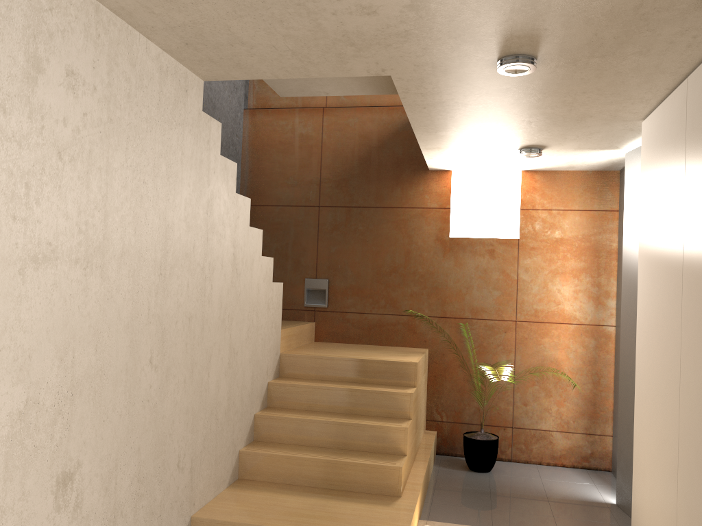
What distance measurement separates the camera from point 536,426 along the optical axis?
520 cm

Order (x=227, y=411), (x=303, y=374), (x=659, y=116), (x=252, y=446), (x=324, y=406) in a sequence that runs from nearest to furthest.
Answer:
1. (x=659, y=116)
2. (x=227, y=411)
3. (x=252, y=446)
4. (x=324, y=406)
5. (x=303, y=374)

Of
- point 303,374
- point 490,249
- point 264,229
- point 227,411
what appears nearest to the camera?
point 227,411

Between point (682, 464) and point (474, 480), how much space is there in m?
2.19

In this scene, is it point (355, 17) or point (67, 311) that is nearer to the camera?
point (67, 311)

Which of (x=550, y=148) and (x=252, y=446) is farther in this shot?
(x=550, y=148)

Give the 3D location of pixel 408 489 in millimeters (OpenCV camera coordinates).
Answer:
(359, 1423, 3818)

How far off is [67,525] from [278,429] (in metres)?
1.94

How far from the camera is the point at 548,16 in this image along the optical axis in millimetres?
2298

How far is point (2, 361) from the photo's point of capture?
1.91m

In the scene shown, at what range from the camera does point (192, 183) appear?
313 centimetres

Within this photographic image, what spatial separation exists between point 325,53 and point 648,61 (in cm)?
144

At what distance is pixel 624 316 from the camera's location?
14.0 feet

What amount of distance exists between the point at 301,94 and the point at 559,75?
2.01m

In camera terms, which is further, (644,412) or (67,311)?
(644,412)

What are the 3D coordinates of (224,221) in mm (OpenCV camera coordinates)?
(-738, -242, 3547)

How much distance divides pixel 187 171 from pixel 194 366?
1.02 metres

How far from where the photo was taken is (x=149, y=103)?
2.70m

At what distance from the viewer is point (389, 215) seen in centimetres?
552

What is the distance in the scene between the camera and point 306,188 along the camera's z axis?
569 centimetres

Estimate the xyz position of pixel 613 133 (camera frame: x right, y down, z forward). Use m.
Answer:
(1.71, -0.84, 3.96)

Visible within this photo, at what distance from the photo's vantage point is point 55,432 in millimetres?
2171

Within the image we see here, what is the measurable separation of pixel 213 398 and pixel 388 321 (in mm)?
2314
